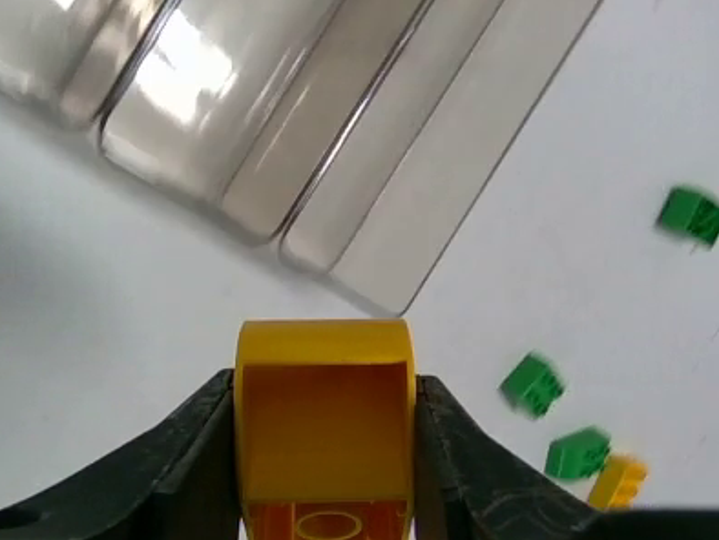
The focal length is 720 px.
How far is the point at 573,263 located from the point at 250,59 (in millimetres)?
268

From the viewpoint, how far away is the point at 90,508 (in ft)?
0.252

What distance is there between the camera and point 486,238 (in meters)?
0.427

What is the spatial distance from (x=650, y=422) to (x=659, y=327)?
0.321 ft

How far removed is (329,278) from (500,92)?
0.125m

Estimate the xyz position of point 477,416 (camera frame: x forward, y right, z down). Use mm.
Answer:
(479, 79, 99)

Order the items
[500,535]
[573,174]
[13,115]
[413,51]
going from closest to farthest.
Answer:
[500,535] < [13,115] < [413,51] < [573,174]

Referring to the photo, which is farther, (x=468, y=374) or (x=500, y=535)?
(x=468, y=374)

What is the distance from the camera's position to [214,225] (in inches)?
12.87

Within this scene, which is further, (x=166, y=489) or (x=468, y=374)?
(x=468, y=374)

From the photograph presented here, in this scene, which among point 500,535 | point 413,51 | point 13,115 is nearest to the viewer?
point 500,535

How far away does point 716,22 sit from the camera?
47.6cm

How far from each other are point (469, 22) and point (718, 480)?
0.603m

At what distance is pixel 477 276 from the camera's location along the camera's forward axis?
1.420 ft

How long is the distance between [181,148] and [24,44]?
7.1 cm

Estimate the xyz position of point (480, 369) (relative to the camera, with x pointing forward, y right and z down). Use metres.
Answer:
(0.464, 0.079, 0.065)

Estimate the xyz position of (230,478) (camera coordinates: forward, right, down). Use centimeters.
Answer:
(12.0, -2.2, 3.6)

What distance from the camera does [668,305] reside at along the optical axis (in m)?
0.565

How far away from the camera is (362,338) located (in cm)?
13.2

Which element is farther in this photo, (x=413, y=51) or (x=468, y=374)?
(x=468, y=374)

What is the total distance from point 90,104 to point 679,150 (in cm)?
39.6

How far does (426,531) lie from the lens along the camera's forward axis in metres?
0.109

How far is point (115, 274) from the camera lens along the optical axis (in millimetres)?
309
